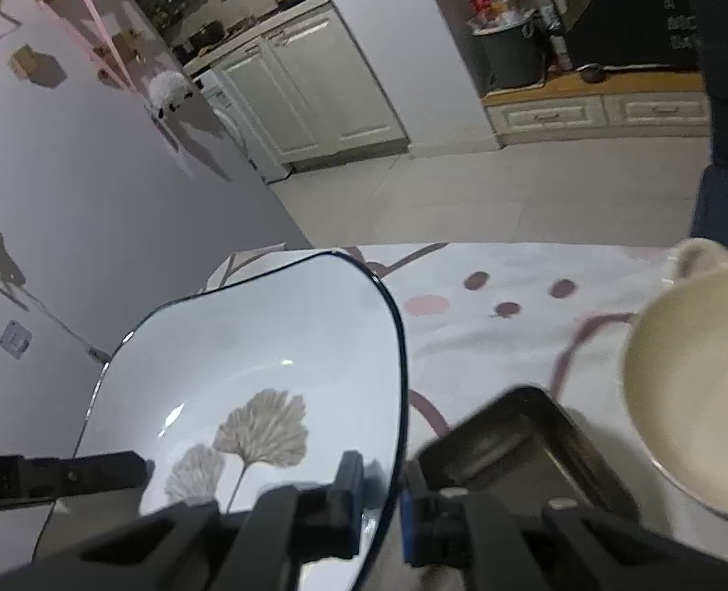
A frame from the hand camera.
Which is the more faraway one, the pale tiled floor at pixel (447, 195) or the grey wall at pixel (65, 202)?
Comparing how far the pale tiled floor at pixel (447, 195) and the grey wall at pixel (65, 202) are from the camera, the farther is the pale tiled floor.
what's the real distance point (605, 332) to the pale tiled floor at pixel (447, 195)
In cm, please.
The distance separating point (605, 332) and the pale tiled floor at pixel (447, 195) is roughly 168.0 centimetres.
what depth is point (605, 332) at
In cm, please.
Relative to the camera, point (605, 332) sits at a depth of 40.8 centimetres.
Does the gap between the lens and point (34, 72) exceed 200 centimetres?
no
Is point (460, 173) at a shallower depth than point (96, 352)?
no
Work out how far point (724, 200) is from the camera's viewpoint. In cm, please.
From the viewpoint of this photo, point (724, 200) is 80.3 centimetres away.
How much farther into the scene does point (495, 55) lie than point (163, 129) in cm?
Behind point (163, 129), at a greater camera distance, sits point (495, 55), by 84.6 centimetres.
